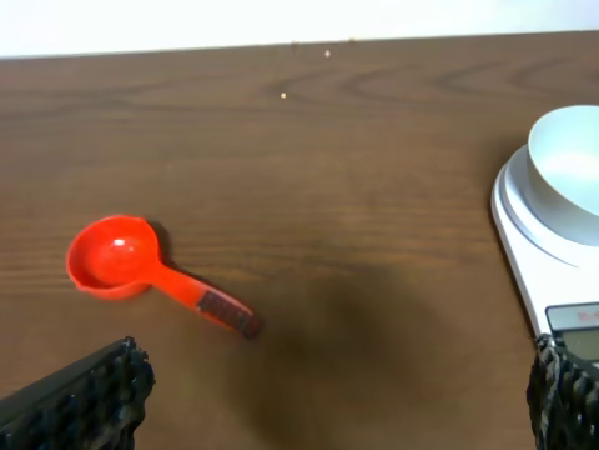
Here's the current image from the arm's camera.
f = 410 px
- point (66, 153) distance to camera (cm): 44
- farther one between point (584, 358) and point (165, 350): point (165, 350)
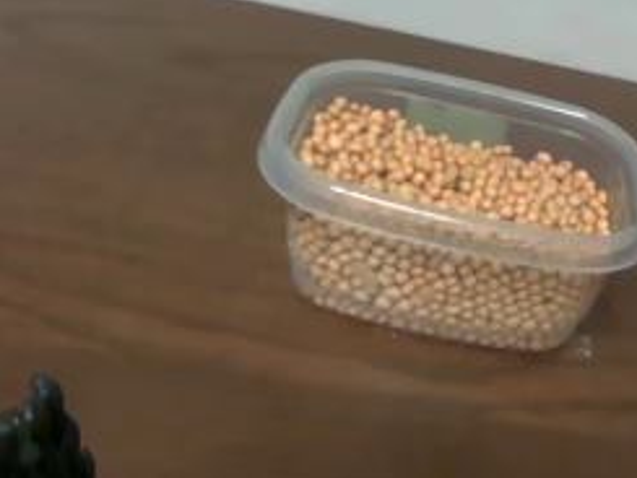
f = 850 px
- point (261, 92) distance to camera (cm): 50
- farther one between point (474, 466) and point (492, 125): point (492, 125)
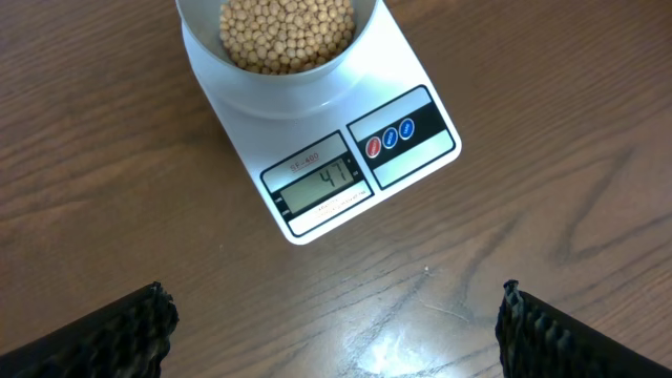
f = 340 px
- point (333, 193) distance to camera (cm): 25
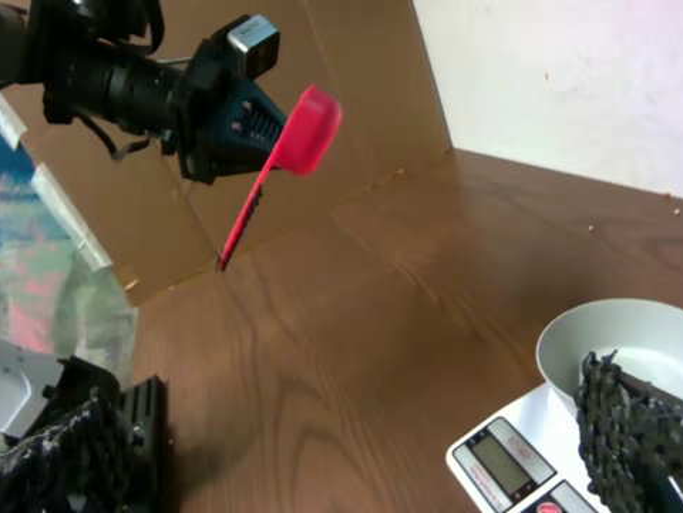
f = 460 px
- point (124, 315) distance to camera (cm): 99
